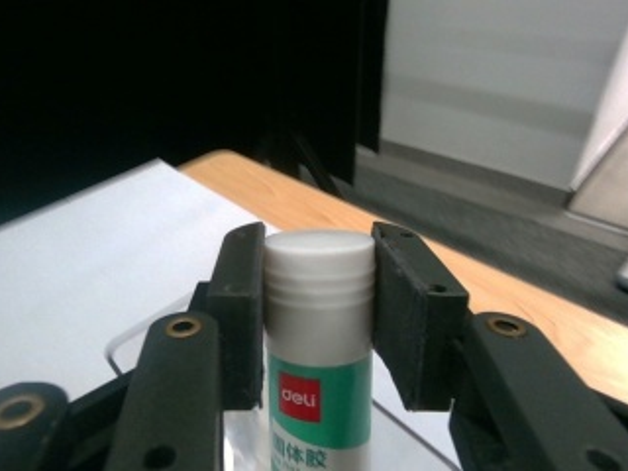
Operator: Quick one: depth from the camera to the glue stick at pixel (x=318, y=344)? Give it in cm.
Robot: Estimated at 9.1 centimetres.
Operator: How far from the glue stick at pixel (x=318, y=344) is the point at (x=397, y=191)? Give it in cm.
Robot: Somewhere around 157.4 centimetres.
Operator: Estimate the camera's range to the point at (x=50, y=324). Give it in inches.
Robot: Somewhere near 12.4 inches.
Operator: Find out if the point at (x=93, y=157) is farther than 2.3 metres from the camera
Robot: no
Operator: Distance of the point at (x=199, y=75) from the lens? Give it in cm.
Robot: Approximately 125.2 centimetres.
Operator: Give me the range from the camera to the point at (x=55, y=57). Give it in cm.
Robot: Close to 95.7 centimetres.
